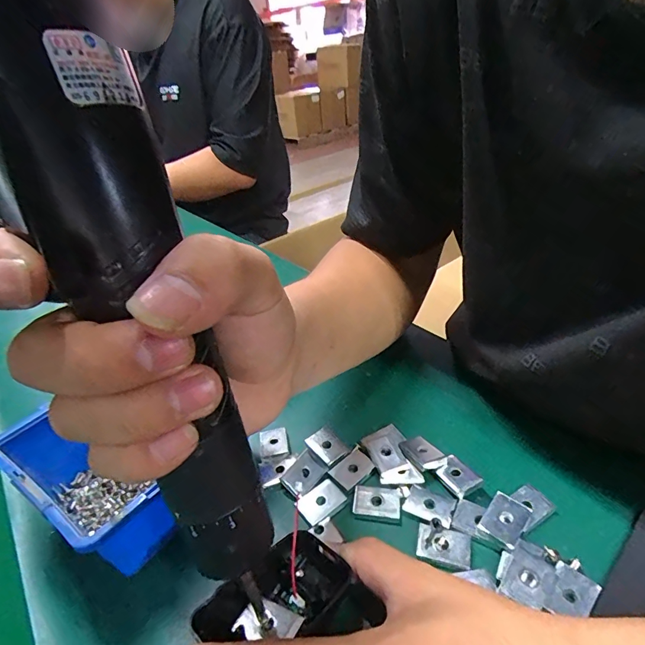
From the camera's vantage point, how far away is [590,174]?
0.586 feet

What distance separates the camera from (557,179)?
19.1 centimetres

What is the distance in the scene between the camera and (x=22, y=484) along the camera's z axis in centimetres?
21.8

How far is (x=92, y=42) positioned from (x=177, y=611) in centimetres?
25.3

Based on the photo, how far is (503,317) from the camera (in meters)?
0.255

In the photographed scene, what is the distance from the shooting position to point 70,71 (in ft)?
0.316

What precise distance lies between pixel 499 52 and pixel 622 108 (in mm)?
62

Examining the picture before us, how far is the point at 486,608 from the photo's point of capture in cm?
15.8

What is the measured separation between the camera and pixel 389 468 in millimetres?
267

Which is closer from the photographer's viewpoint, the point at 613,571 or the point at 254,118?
the point at 613,571

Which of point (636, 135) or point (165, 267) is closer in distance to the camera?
point (165, 267)

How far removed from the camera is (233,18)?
751 mm

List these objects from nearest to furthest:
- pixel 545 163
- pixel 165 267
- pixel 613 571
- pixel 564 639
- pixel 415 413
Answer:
pixel 165 267
pixel 564 639
pixel 545 163
pixel 613 571
pixel 415 413

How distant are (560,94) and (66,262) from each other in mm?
202

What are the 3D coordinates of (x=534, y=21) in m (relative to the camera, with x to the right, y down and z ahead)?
(0.091, -0.129, 0.177)

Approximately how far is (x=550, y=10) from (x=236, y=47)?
2.452ft

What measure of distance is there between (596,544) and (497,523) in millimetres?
54

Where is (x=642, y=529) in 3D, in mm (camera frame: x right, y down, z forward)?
(174, 113, 225)

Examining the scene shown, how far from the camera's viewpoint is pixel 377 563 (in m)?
0.191

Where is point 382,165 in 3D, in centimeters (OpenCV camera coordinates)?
(4.2, -11.0, 29.0)

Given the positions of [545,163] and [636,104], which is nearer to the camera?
[636,104]

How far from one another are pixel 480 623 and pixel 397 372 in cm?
21.1

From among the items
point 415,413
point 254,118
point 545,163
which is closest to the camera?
point 545,163
